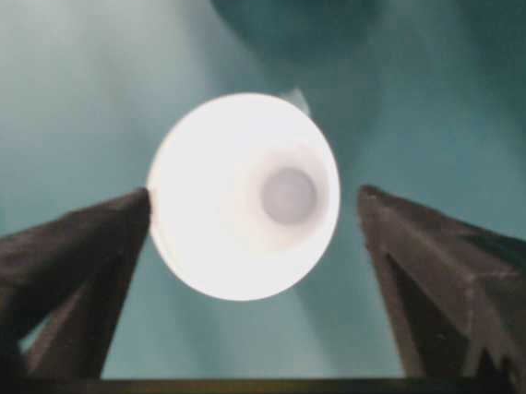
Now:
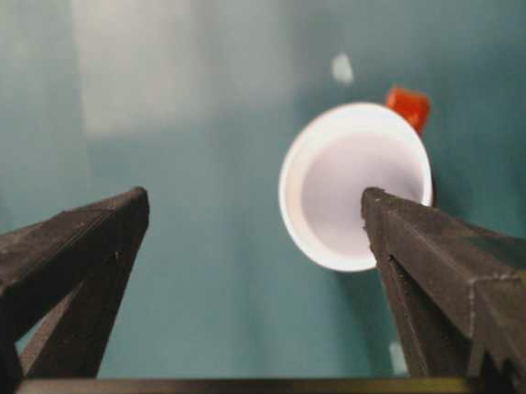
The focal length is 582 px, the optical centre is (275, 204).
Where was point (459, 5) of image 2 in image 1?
out of view
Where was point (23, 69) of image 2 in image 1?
out of view
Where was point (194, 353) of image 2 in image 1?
[84, 182]
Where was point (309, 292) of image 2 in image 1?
[183, 74]
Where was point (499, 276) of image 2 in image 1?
on the gripper
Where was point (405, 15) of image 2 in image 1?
out of view
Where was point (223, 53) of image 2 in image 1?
out of view
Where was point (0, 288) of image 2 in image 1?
on the gripper
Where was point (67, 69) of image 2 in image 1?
out of view
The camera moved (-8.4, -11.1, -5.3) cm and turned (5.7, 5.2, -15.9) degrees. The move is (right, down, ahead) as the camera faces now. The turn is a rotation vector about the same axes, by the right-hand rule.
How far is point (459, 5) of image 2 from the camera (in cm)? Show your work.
Match in image 1: out of view, so can't triangulate
Depth by eye: about 38.4 cm
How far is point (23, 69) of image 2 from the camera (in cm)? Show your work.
Match in image 1: out of view, so can't triangulate
Depth by eye: about 43.1 cm
